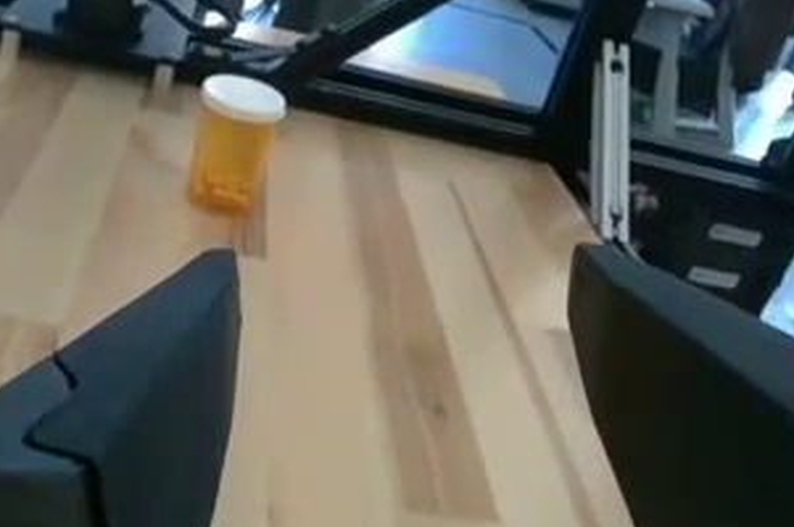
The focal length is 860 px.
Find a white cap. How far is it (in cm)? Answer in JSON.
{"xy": [249, 101], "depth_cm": 45.4}
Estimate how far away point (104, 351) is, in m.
0.075
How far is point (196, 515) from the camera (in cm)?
8.4
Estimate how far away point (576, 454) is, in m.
0.366
